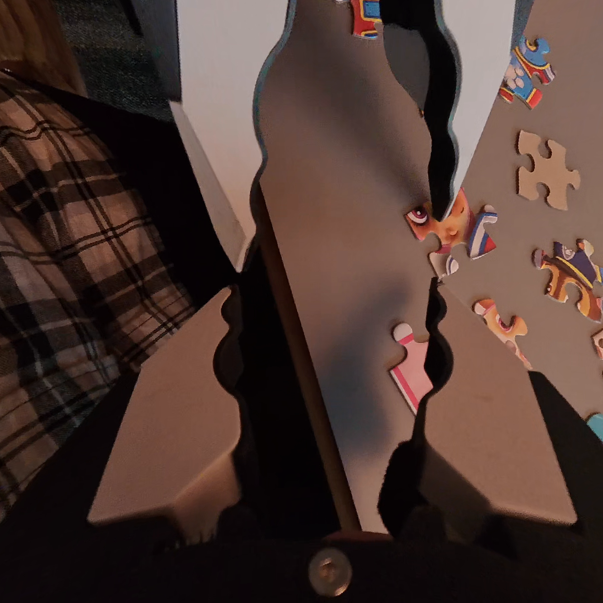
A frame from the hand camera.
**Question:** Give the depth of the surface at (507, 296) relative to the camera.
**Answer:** 16.9 centimeters.

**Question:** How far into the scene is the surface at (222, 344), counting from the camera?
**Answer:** Somewhere near 9.9 centimeters.

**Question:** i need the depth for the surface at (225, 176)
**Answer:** Maybe 11.4 centimeters.

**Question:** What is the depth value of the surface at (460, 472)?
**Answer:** About 6.2 centimeters.

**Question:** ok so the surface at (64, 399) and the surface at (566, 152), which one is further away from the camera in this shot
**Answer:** The surface at (566, 152) lies farther out.

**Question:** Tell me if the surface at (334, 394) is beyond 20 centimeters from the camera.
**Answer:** nope

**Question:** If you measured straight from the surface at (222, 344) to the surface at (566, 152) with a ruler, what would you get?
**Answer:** I'd say 22.2 centimeters.

